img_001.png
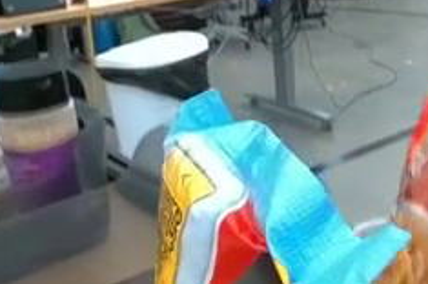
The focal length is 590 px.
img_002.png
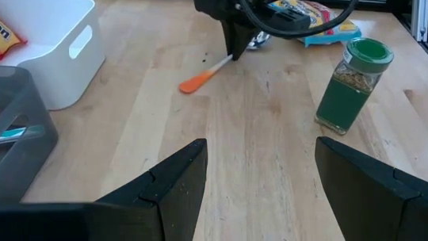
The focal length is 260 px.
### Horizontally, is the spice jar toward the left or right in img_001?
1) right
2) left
2

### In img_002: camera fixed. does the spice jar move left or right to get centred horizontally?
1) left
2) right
1

